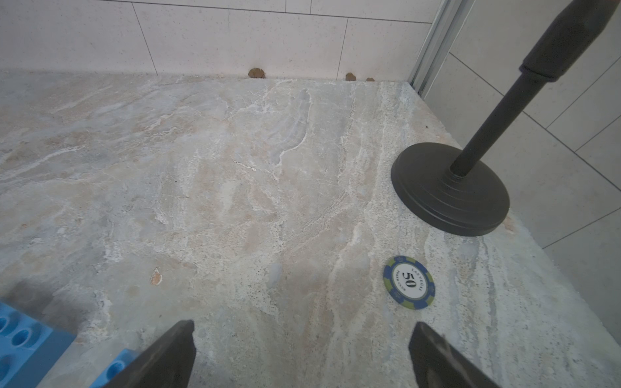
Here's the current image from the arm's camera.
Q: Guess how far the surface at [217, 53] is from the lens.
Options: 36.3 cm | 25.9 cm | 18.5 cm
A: 36.3 cm
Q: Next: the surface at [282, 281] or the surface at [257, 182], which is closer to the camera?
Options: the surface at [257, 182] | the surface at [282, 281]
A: the surface at [282, 281]
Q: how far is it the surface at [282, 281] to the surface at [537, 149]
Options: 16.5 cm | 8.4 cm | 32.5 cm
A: 32.5 cm
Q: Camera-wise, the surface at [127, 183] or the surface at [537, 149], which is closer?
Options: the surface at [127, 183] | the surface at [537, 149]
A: the surface at [127, 183]
